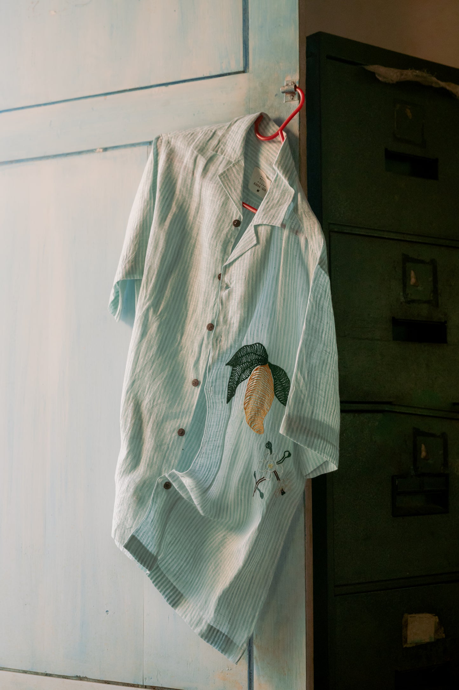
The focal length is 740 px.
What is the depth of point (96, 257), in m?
1.14
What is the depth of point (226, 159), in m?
1.04
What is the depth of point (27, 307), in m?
1.17
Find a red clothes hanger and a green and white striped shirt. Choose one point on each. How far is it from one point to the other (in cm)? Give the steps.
Red clothes hanger: at (275, 133), depth ≈ 102.7 cm
Green and white striped shirt: at (221, 374), depth ≈ 97.6 cm
Offset in the image plane ≈ 34.3 cm
Depth offset = 102.7 - 97.6 = 5.1 cm
Total distance = √(offset in the image plane² + depth offset²) = √(34.3² + 5.1²) = 34.7 cm
